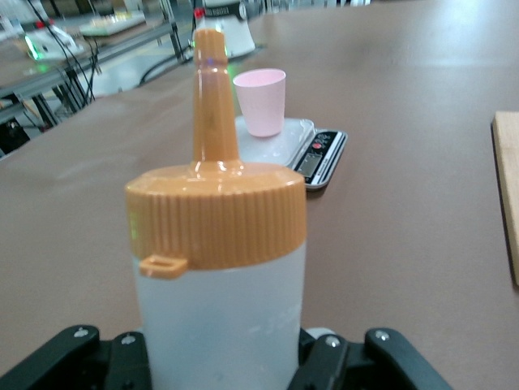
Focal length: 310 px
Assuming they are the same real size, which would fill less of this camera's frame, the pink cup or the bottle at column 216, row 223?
the pink cup
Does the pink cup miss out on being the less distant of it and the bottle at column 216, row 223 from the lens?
yes
